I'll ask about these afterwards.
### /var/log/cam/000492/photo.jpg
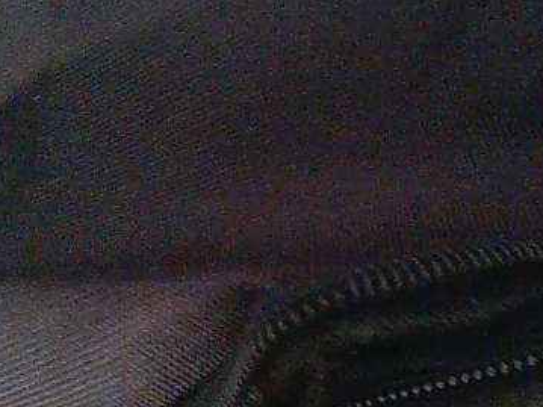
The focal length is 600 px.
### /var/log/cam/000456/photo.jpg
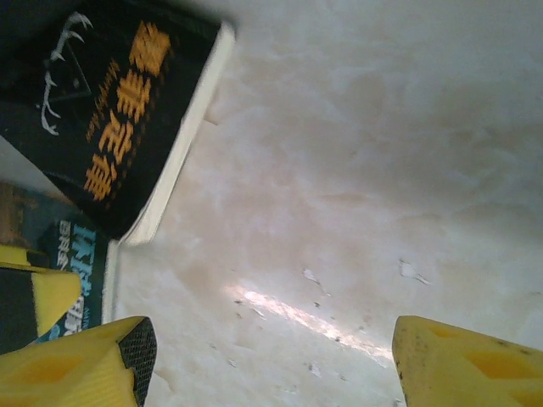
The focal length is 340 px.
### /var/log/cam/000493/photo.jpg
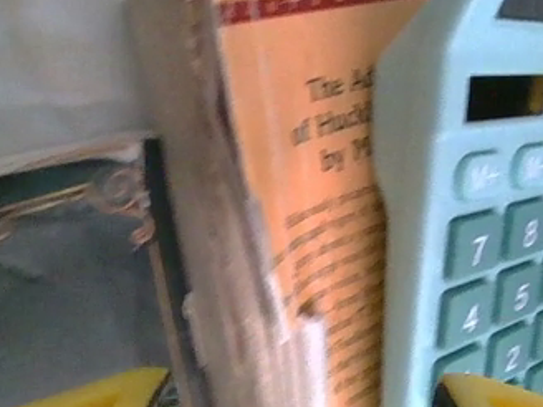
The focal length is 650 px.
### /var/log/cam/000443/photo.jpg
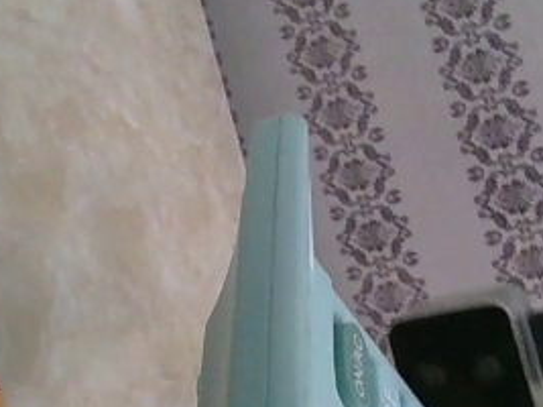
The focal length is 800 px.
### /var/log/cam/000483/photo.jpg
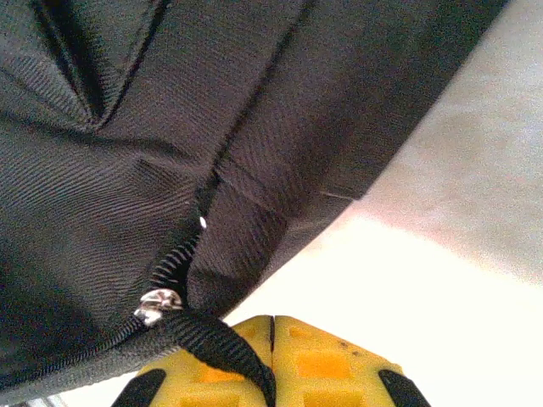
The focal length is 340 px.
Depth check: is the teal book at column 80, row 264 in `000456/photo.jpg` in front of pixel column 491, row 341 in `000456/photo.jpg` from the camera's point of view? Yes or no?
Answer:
No
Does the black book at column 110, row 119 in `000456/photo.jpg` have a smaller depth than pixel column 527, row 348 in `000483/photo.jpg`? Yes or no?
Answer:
No
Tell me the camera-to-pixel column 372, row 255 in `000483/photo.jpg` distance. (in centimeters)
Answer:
15.2
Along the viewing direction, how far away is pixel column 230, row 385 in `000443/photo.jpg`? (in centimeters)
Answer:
8.5
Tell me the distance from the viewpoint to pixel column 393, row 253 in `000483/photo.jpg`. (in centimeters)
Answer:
14.7
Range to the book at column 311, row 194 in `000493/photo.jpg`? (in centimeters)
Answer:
14.5
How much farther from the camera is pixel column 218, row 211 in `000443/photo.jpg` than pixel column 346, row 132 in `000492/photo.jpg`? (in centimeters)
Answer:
46.6
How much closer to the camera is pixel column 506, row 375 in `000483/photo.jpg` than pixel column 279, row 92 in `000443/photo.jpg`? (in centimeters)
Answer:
65.7
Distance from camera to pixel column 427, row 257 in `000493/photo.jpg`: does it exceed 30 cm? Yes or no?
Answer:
No
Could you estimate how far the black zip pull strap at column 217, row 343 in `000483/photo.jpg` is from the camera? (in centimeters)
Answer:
7.3
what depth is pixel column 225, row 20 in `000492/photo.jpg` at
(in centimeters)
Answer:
16.9
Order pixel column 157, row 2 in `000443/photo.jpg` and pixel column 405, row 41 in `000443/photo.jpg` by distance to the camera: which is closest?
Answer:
pixel column 157, row 2 in `000443/photo.jpg`
